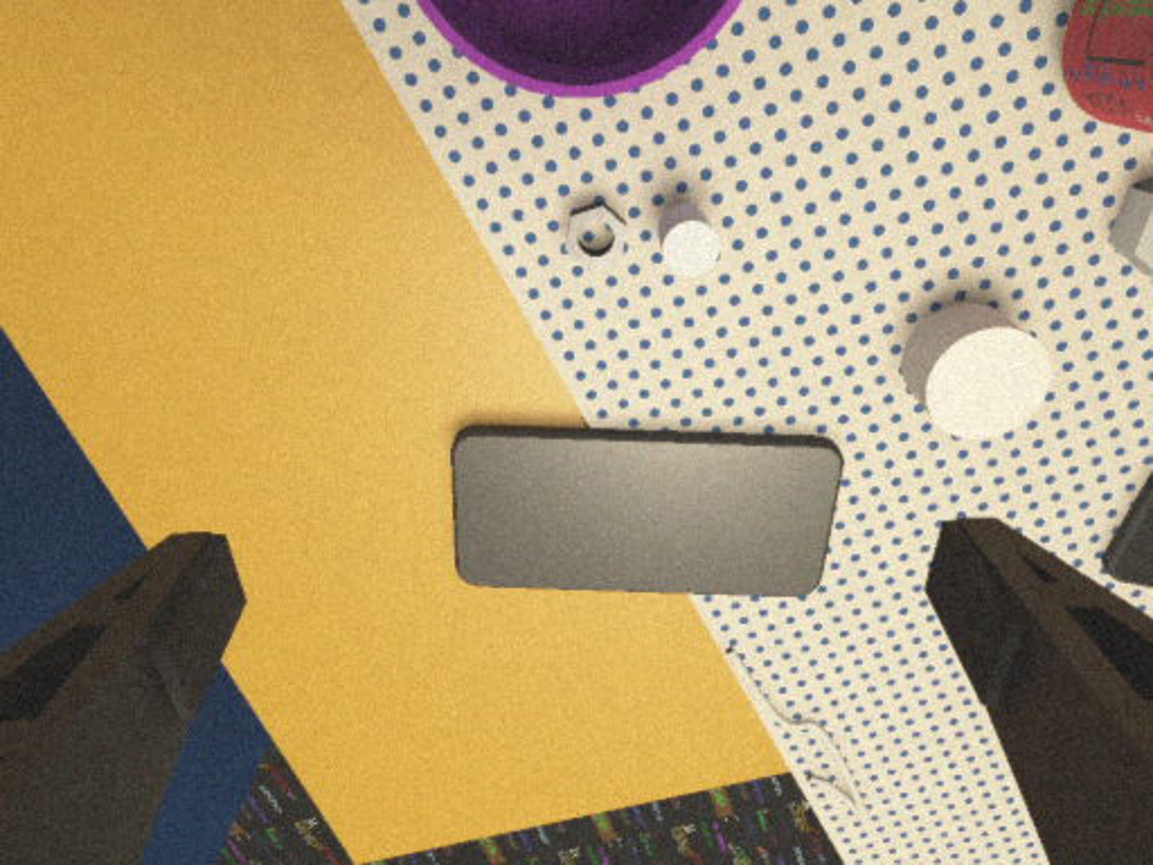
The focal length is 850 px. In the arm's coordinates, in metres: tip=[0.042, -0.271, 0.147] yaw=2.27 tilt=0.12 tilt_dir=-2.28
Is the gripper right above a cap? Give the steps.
Cap: pixel (687, 239)
Going straight down, the gripper lands at: (588, 212)
Gap right in the image ≈ 0.031 m
Gap up in the image ≈ -0.005 m
Image right, in the arm's axes = (cos(yaw), sin(yaw)) = (cos(2.27), sin(2.27)) = (-0.644, 0.765)
Image up, in the arm's axes = (-sin(yaw), cos(yaw)) = (-0.765, -0.644)
Move = gap right × image right + gap up × image up = 0.031 × (-0.644, 0.765) + (-0.005) × (-0.765, -0.644) = (-0.016, 0.027) m
New position = tip + move = (0.042, -0.271) + (-0.016, 0.027) = (0.026, -0.244) m
Length of the move = √((-0.016)² + 0.027²) = 0.031 m
Lined up (within 0.02 m)? 0.031 ≥ 0.02, so no
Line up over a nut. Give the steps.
Nut: pixel (604, 253)
Going straight down, the gripper lands at: (588, 212)
Gap right in the image ≈ 0.005 m
Gap up in the image ≈ -0.014 m
Image right, in the arm's axes = (cos(yaw), sin(yaw)) = (cos(2.27), sin(2.27)) = (-0.644, 0.765)
Image up, in the arm's axes = (-sin(yaw), cos(yaw)) = (-0.765, -0.644)
Move = gap right × image right + gap up × image up = 0.005 × (-0.644, 0.765) + (-0.014) × (-0.765, -0.644) = (0.007, 0.013) m
New position = tip + move = (0.042, -0.271) + (0.007, 0.013) = (0.049, -0.258) m
Length of the move = √(0.007² + 0.013²) = 0.015 m
Already lined up (within 0.02 m)? 0.015 < 0.02, so yes
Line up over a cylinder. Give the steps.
Cylinder: pixel (976, 370)
Going straight down, the gripper lands at: (588, 212)
Gap right in the image ≈ 0.131 m
Gap up in the image ≈ -0.051 m
Image right, in the arm's axes = (cos(yaw), sin(yaw)) = (cos(2.27), sin(2.27)) = (-0.644, 0.765)
Image up, in the arm's axes = (-sin(yaw), cos(yaw)) = (-0.765, -0.644)
Move = gap right × image right + gap up × image up = 0.131 × (-0.644, 0.765) + (-0.051) × (-0.765, -0.644) = (-0.045, 0.133) m
New position = tip + move = (0.042, -0.271) + (-0.045, 0.133) = (-0.003, -0.138) m
Length of the move = √((-0.045)² + 0.133²) = 0.140 m
Already lined up (within 0.02 m)? 0.140 ≥ 0.02, so no
